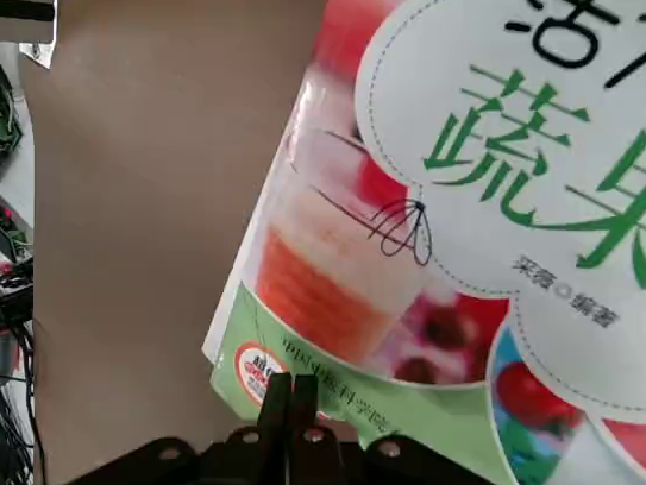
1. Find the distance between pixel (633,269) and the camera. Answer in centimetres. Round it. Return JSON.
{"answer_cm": 10}
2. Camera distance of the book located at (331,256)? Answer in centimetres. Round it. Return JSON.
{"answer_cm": 14}
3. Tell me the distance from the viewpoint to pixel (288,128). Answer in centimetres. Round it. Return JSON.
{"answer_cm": 15}
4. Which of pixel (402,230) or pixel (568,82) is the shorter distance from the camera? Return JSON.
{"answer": "pixel (568,82)"}
